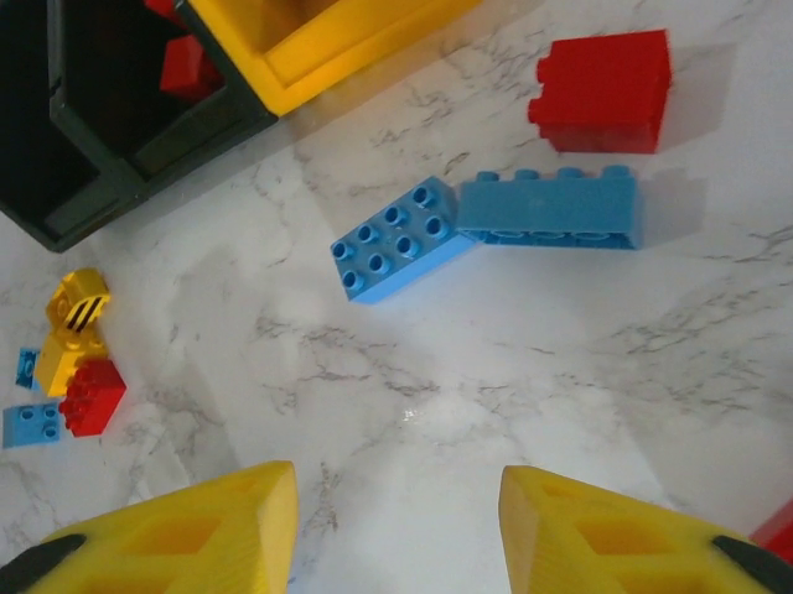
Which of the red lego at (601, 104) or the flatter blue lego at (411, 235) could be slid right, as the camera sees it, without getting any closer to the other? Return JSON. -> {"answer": "the red lego"}
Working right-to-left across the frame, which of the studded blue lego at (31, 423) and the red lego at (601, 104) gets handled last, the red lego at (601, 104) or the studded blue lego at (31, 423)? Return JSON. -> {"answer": "the studded blue lego"}
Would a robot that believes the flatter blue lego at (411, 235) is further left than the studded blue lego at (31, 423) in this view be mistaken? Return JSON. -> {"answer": "yes"}
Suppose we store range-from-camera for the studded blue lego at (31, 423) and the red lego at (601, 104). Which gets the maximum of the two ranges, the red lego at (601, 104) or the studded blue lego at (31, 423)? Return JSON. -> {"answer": "the studded blue lego"}
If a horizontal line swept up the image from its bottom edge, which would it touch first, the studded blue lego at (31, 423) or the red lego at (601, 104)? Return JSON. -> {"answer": "the studded blue lego"}
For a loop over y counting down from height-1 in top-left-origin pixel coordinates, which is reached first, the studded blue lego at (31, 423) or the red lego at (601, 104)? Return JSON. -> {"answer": "the studded blue lego"}
